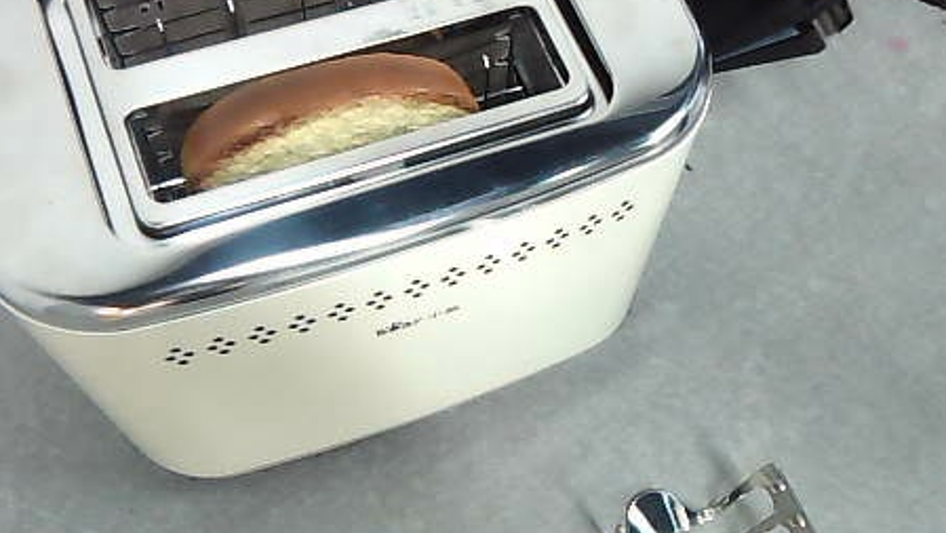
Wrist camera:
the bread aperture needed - 3.0 cm.
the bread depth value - 30.5 cm.
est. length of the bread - 9.3 cm.
